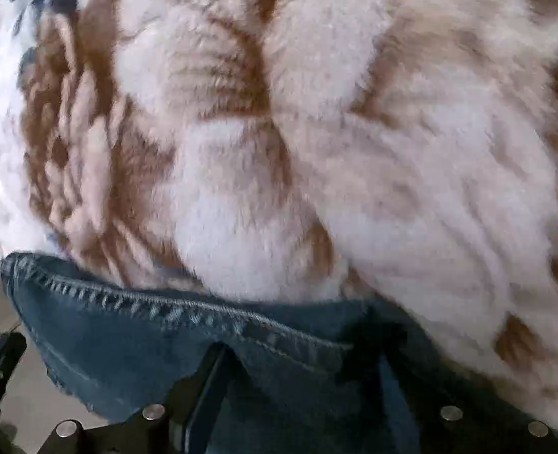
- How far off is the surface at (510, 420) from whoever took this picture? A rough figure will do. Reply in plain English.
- The range from the camera to the surface at (510, 420) is 0.06 metres.
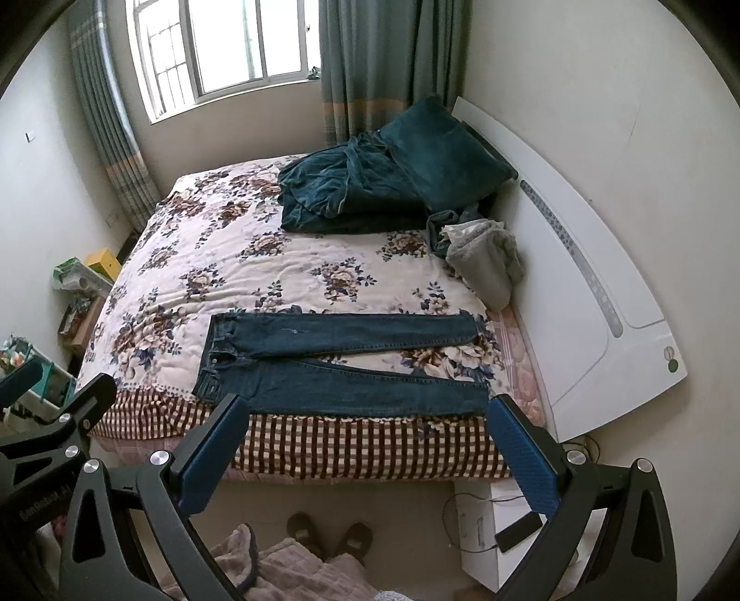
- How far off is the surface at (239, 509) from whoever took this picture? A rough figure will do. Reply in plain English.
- The range from the camera to the surface at (239, 509) is 0.95 metres.
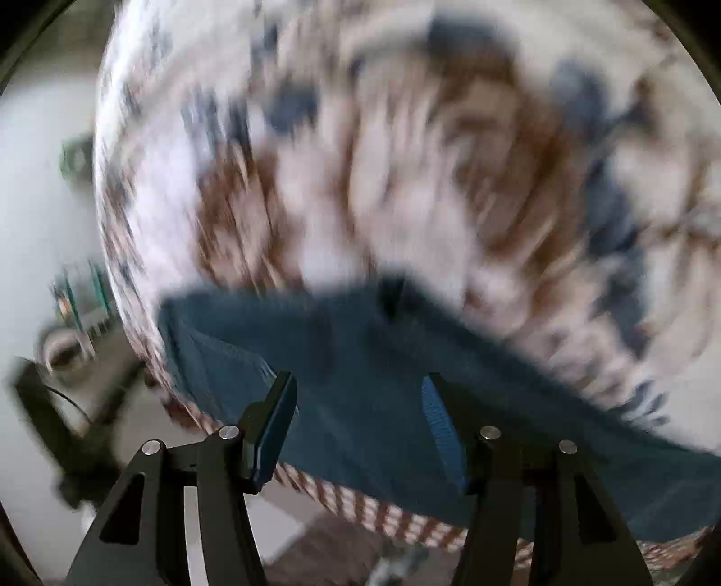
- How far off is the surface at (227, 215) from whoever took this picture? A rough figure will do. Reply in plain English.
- The range from the camera to the surface at (227, 215) is 0.17 metres.
